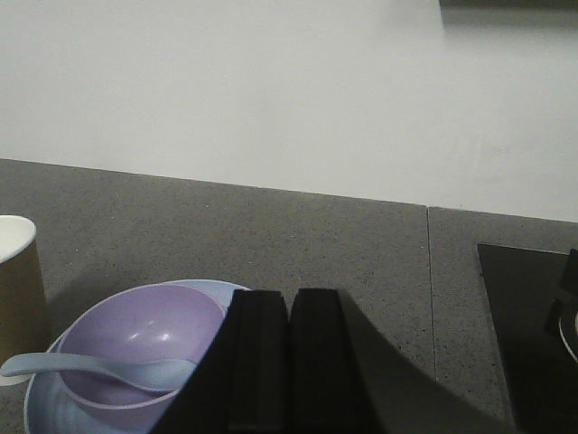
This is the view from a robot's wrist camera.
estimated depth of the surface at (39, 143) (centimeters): 84.5
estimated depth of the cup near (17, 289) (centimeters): 37.4
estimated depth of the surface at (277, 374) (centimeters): 8.1
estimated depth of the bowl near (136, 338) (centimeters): 42.1
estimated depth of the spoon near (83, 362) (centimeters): 34.5
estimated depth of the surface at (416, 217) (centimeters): 66.7
